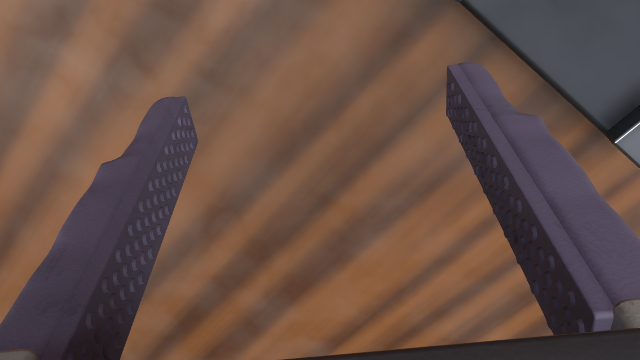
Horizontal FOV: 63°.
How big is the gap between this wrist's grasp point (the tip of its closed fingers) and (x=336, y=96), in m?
0.14

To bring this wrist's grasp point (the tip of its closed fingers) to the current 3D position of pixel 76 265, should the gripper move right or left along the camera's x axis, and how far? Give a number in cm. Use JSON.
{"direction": "left", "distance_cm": 4.5}

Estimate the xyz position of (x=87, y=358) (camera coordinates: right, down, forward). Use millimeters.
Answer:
(-40, 31, 89)

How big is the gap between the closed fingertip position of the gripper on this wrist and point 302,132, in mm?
152

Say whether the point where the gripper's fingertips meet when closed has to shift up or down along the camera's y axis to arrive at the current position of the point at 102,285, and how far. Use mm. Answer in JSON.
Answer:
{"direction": "down", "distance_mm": 44}

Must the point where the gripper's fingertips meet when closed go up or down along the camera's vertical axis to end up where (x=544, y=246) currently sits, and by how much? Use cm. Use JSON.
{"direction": "down", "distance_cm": 3.6}

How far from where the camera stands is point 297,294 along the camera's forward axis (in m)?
0.40

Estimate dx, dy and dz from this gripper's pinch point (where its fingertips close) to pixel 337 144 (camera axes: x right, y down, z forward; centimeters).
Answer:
(1.2, 0.2, 15.7)

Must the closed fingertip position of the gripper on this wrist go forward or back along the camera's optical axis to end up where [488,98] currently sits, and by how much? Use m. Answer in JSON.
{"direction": "back", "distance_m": 0.030}

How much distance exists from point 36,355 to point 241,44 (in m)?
0.23

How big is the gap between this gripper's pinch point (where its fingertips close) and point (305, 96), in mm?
141

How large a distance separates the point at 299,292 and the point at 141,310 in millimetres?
124

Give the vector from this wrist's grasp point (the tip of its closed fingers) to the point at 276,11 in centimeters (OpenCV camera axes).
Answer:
(-2.2, -6.6, 11.1)

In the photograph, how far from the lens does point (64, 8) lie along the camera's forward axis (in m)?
0.28

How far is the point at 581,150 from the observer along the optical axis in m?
0.33

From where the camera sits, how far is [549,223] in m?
0.09

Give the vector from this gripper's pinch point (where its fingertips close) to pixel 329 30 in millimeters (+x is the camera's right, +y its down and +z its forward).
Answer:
(6, -57, 117)

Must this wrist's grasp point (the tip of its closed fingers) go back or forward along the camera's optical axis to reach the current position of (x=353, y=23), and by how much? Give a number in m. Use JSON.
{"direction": "forward", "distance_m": 0.115}

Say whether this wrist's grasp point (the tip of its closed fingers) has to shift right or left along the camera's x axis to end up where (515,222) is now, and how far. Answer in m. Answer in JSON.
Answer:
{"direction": "right", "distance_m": 0.041}

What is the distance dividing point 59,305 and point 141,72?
22.9 cm
